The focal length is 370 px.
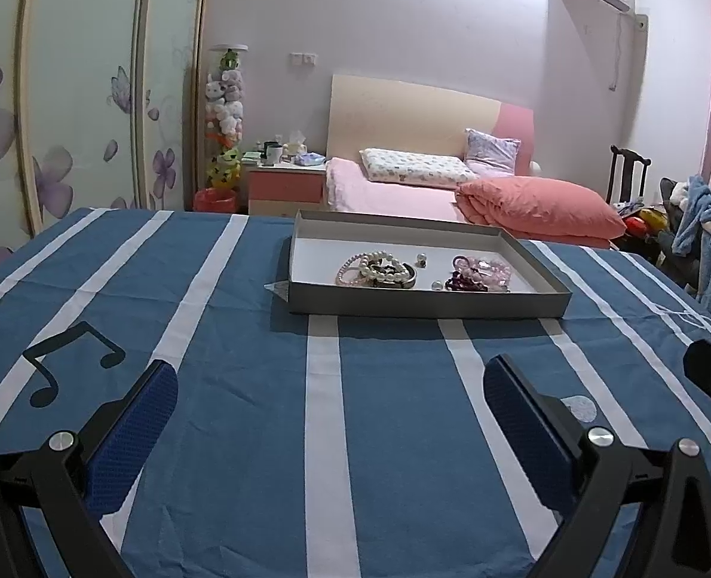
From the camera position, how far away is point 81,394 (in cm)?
21.7

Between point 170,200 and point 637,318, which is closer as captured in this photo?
point 637,318

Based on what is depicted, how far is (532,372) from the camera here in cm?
31.7

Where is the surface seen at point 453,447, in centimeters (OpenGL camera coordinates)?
(7.1, -11.4, -23.9)

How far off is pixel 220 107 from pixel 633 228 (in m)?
2.740

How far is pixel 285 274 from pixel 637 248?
2.588m

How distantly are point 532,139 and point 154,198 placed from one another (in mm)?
2525

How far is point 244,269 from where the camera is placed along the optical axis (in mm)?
418

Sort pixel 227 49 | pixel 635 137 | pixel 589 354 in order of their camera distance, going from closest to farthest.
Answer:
pixel 589 354 < pixel 227 49 < pixel 635 137

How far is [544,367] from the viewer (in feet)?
1.062

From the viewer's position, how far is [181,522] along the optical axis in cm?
16.2

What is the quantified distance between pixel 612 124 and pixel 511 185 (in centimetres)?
212.8

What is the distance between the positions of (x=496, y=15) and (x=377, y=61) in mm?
997

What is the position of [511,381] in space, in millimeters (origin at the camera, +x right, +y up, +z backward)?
(43, -26, -94)

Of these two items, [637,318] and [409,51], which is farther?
[409,51]

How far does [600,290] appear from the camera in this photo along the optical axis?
48.5 centimetres

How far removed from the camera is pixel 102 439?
64 millimetres

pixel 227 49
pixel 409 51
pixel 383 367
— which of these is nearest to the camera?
pixel 383 367

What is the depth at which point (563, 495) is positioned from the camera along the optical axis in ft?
0.205

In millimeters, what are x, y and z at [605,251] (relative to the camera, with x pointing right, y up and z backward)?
(539, 67, -657)

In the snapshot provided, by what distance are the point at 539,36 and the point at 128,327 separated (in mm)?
3042

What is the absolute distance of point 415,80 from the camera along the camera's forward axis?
2.153m

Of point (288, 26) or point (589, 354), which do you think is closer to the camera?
point (589, 354)
